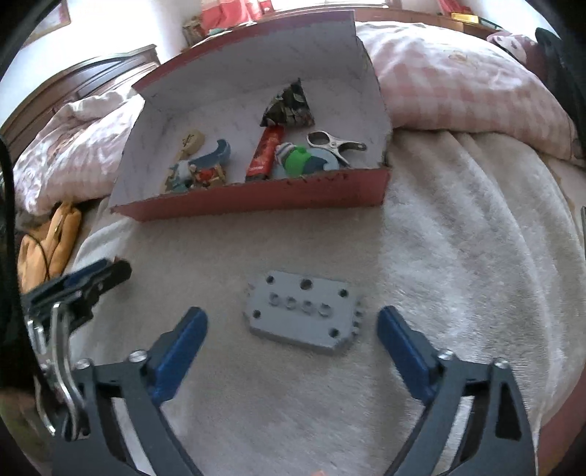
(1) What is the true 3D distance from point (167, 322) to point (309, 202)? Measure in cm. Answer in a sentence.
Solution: I'd say 14.1cm.
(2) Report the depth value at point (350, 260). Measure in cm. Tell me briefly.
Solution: Roughly 14.1cm from the viewpoint.
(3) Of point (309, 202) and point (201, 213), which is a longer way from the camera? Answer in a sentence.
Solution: That would be point (201, 213).
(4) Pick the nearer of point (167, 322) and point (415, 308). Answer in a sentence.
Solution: Point (415, 308) is closer.
